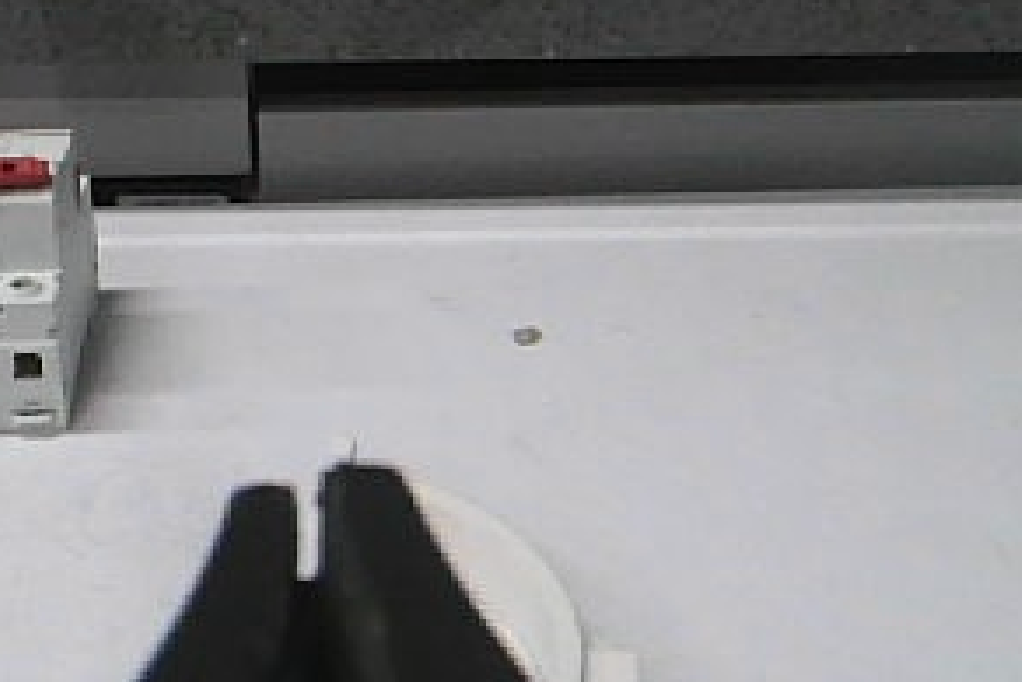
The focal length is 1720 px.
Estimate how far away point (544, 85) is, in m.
0.596
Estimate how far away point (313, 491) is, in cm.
44.8
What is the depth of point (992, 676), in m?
0.380
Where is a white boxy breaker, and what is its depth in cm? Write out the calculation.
Pixel: (12, 197)
Opposite edges: (10, 131), (10, 431)
Apparent size = 431 − 131 = 300 px
True size ≈ 8.3 cm
Depth = focal length × true size / apparent size = 1720 × 8.3 / 300 = 47.6 cm
